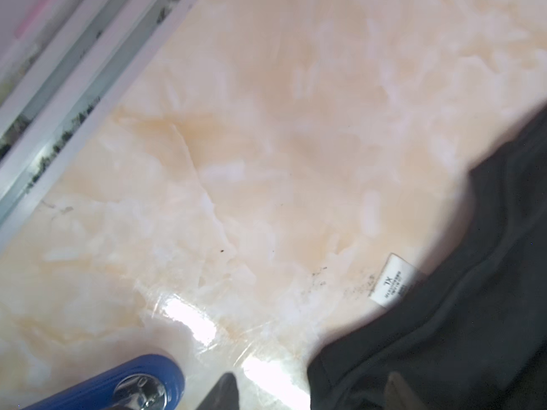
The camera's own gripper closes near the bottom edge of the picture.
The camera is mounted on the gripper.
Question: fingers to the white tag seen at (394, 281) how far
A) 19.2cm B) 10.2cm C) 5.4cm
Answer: B

